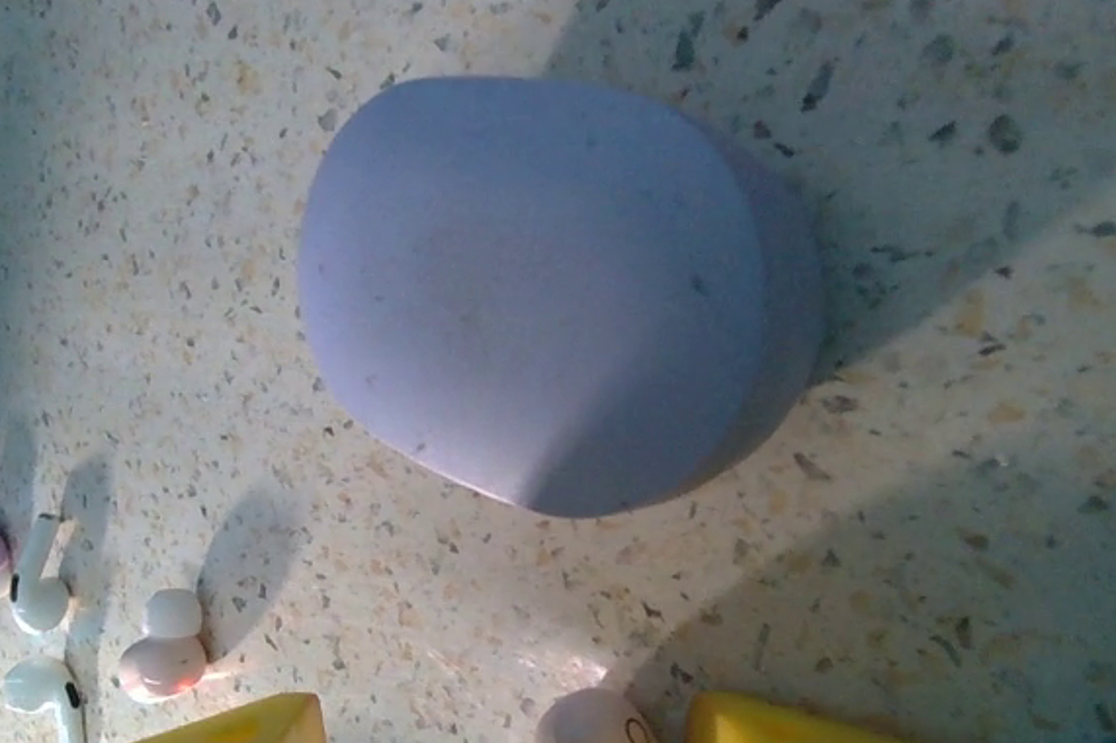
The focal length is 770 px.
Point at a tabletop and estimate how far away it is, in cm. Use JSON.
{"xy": [960, 88], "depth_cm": 6.9}
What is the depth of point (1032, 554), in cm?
7.0
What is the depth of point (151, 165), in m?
0.161
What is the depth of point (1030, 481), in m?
0.069
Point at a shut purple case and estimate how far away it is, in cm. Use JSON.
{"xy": [540, 284], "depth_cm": 6.9}
